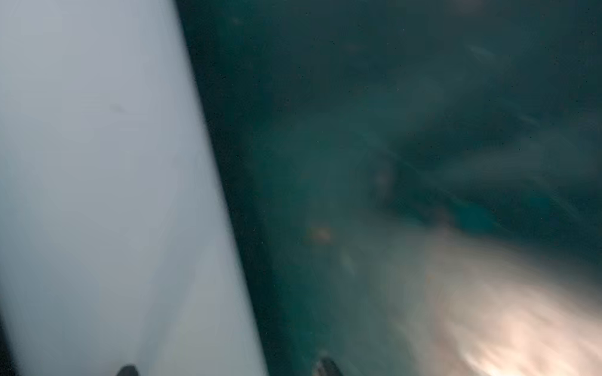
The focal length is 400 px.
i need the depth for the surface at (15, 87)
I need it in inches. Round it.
Close to 3 in.
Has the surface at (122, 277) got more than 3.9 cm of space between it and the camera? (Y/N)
Y
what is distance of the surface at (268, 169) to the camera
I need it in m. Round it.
Maybe 0.14 m.
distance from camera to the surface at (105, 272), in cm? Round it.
Somewhere near 9 cm.
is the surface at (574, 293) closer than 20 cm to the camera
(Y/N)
Y
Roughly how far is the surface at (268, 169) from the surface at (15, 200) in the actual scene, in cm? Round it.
That's roughly 8 cm.
